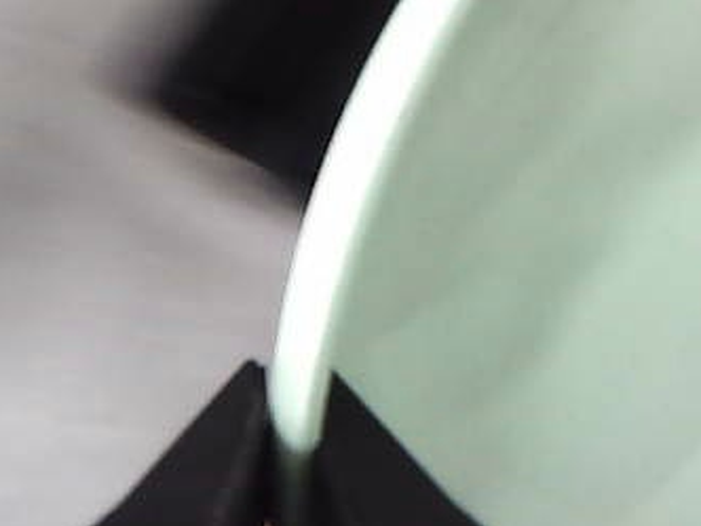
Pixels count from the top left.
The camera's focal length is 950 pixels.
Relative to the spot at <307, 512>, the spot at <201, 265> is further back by 23.9 cm.
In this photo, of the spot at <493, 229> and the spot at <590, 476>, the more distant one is the spot at <590, 476>.
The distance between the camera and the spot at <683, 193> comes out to 17.5 cm.
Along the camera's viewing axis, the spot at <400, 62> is 9.3 cm out.
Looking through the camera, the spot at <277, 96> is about 28.9 cm away.
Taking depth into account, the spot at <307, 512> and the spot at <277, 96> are 20.5 cm apart.
